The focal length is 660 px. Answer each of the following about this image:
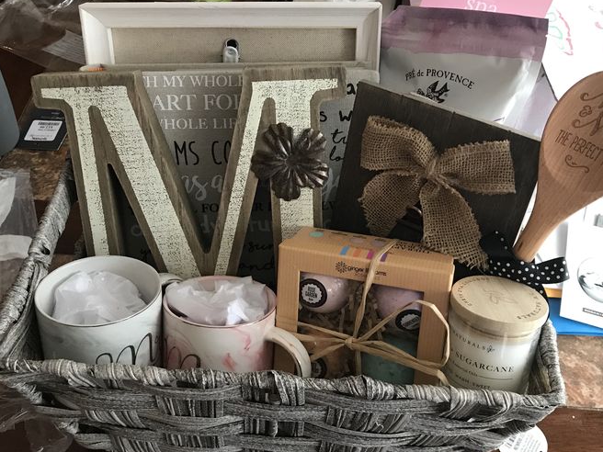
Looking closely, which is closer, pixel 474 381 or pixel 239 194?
pixel 474 381

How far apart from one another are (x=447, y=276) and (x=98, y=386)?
0.31 metres

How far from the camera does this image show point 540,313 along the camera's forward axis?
555 millimetres

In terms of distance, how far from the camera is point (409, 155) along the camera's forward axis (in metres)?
0.65

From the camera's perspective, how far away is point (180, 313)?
24.3 inches

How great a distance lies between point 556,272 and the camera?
60 cm

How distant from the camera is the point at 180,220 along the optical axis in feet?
2.31

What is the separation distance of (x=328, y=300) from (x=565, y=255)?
1.17ft

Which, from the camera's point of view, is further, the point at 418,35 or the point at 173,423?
the point at 418,35

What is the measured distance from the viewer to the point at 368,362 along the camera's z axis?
631 millimetres

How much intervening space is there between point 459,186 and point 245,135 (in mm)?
215

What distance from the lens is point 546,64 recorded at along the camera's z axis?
88cm

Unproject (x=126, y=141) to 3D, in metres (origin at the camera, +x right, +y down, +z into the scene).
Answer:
(-0.18, -0.08, 0.67)

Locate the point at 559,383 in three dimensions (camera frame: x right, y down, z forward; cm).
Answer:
(20, 12, 52)

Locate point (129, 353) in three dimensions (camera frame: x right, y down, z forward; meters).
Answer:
(-0.15, 0.11, 0.59)

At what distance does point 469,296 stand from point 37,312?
381mm

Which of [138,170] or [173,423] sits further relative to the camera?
[138,170]

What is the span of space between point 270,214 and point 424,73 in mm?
234

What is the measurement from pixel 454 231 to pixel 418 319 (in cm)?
9

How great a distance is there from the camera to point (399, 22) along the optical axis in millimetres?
723

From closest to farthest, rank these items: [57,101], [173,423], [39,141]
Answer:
[173,423] < [57,101] < [39,141]

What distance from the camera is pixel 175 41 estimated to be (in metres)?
0.72

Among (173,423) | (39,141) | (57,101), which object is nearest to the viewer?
(173,423)
